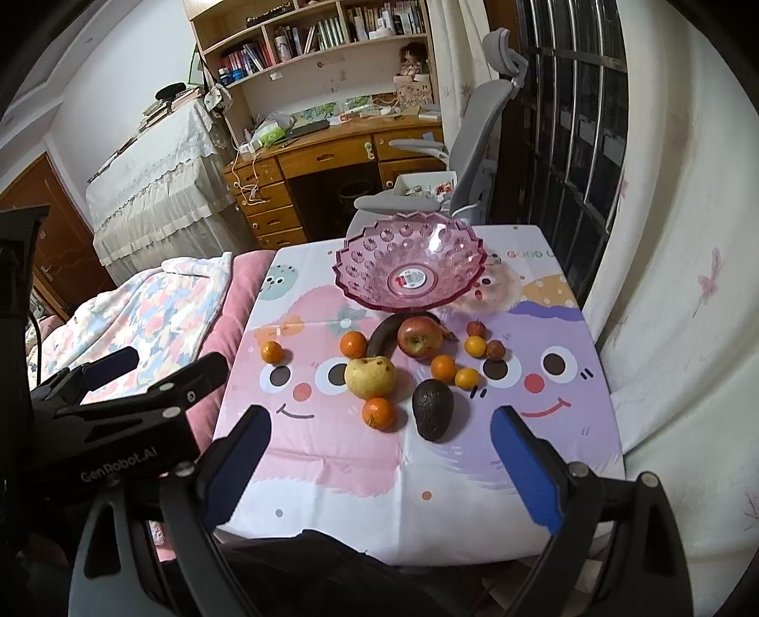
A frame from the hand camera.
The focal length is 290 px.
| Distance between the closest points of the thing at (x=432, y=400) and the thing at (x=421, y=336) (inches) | 2.0 |
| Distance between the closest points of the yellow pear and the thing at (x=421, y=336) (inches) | 1.3 |
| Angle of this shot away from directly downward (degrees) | 42 |
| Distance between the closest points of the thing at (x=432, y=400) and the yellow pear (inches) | 1.3 |
